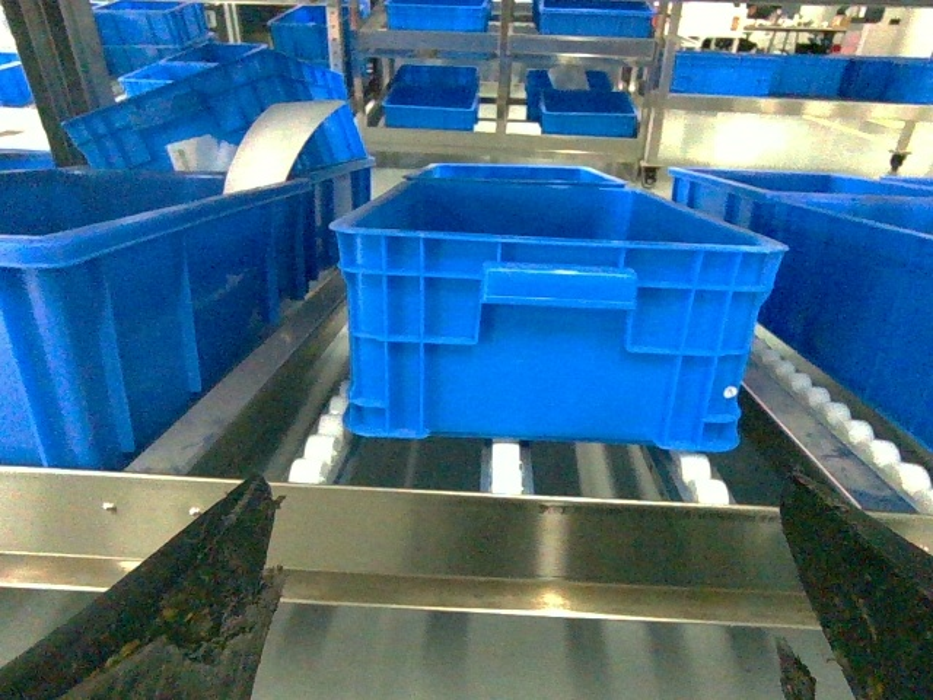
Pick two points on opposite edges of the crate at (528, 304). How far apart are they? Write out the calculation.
True size ~ 28.7 cm
Edges: (348, 297), (756, 314)
Size in pixels = sqrt((756 - 348)**2 + (314 - 297)**2) = 408 px
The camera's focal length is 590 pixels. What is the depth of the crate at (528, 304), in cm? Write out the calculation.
Depth = focal length * true size / size in pixels = 590 * 28.7 / 408 = 41.5 cm
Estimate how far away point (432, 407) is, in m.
0.443
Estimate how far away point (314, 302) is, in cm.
74.3
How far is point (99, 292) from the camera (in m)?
0.363
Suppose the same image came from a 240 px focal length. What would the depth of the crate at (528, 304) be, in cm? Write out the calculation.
Depth = focal length * true size / size in pixels = 240 * 28.7 / 408 = 16.9 cm
